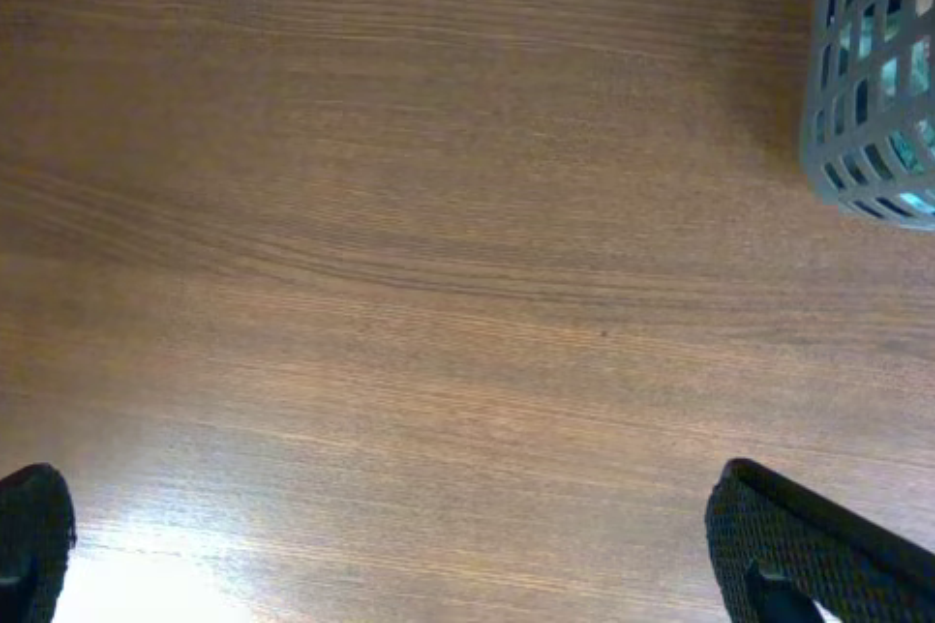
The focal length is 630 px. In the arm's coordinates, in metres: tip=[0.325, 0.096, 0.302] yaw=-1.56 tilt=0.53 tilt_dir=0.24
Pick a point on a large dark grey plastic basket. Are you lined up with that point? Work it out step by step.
Large dark grey plastic basket: at (910, 148)
Spot straight below the gripper: (471, 357)
Error right in the picture ≈ 0.184 m
Error up in the picture ≈ 0.097 m
Picture right, in the arm's axes = (cos(yaw), sin(yaw)) = (cos(-1.56), sin(-1.56)) = (0.011, -1.000)
Picture up, in the arm's axes = (-sin(yaw), cos(yaw)) = (1.000, 0.011)
Move = error right · picture right + error up · picture up = 0.184 · (0.011, -1.000) + 0.097 · (1.000, 0.011) = (0.099, -0.183) m
New position = tip + move = (0.325, 0.096) + (0.099, -0.183) = (0.424, -0.087) m
Distance to move = √(0.099² + (-0.183)²) = 0.208 m
Lined up (within 0.02 m)? 0.208 ≥ 0.02, so no
